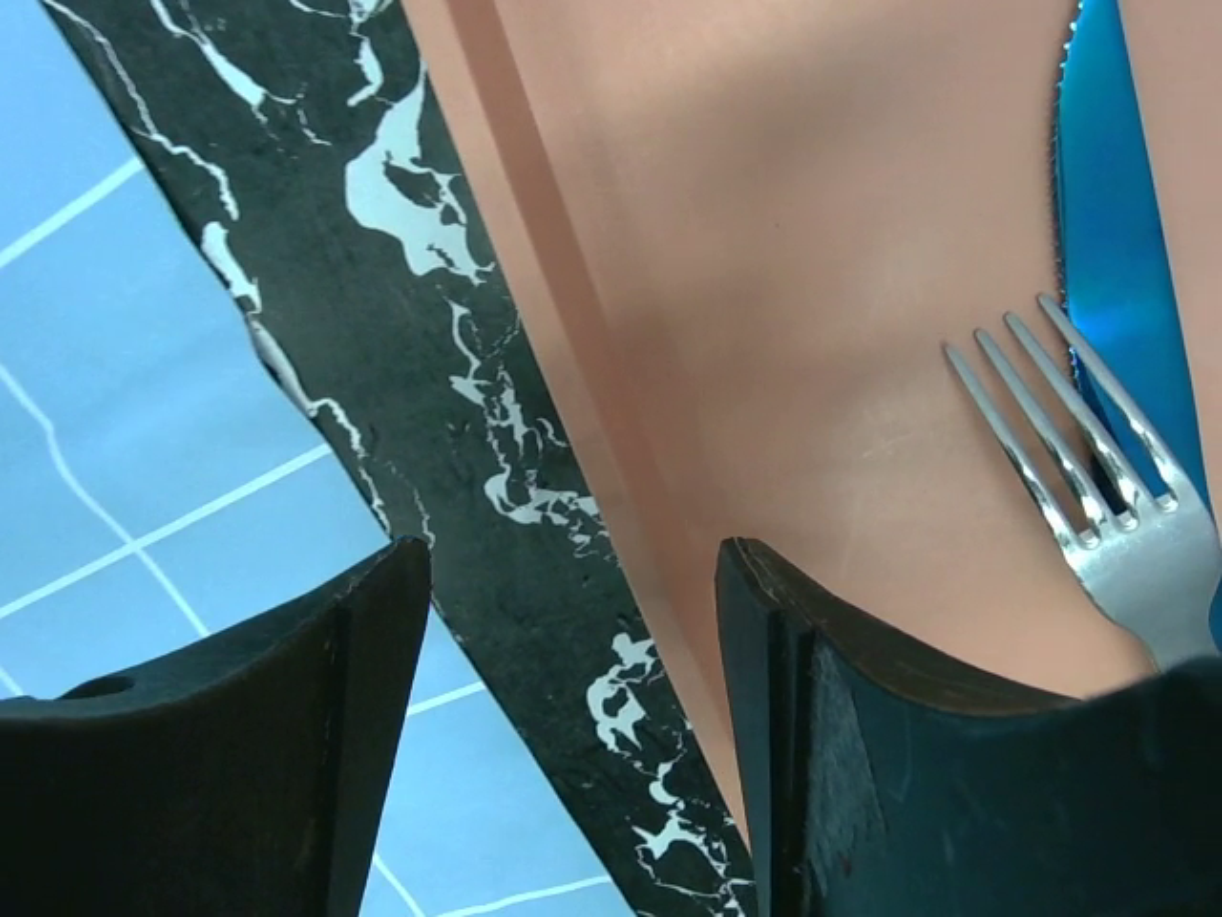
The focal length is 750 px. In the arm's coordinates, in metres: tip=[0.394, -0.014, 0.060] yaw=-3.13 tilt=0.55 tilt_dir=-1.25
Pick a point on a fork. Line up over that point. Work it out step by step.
Fork: at (1142, 558)
Spot straight below the gripper: (609, 469)
Offset right in the picture ≈ 0.109 m
Offset up in the picture ≈ 0.004 m
Picture right, in the arm's axes = (cos(yaw), sin(yaw)) = (cos(-3.13), sin(-3.13)) = (-1.000, -0.012)
Picture up, in the arm's axes = (-sin(yaw), cos(yaw)) = (0.012, -1.000)
Move = offset right × picture right + offset up × picture up = 0.109 × (-1.000, -0.012) + 0.004 × (0.012, -1.000) = (-0.109, -0.005) m
Target = tip + move = (0.394, -0.014) + (-0.109, -0.005) = (0.285, -0.019) m
Length of the move = √((-0.109)² + (-0.005)²) = 0.109 m
Lined up already (within 0.02 m)? 0.109 ≥ 0.02, so no
